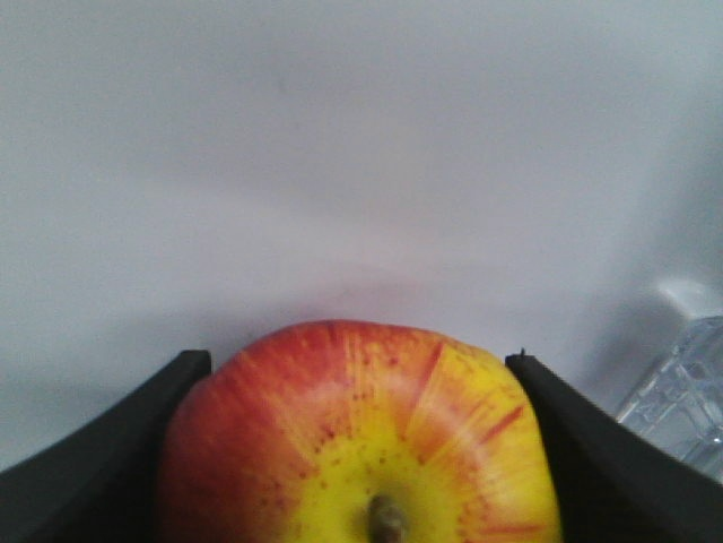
1. what is distance of the spot at pixel column 270, row 222 to the camera
Give it in mm.
125 millimetres.
2. Is the spot at pixel column 411, row 381 further away from the camera than the spot at pixel column 656, row 153? (yes/no)
No.
3. Which is nearer in depth, the spot at pixel column 208, row 453 or the spot at pixel column 525, row 126?
The spot at pixel column 208, row 453.
4. How far off is the spot at pixel column 429, row 387 from the spot at pixel column 411, row 381? Give it in mm.
3 millimetres.
5. Can you measure the spot at pixel column 656, row 153 to the spot at pixel column 270, row 222? Give it in mm.
90 millimetres.
6. distance camera the spot at pixel column 419, row 522
Give it in mm.
87 millimetres.
7. Camera distance of the spot at pixel column 429, row 387? Give it in mm.
92 millimetres.
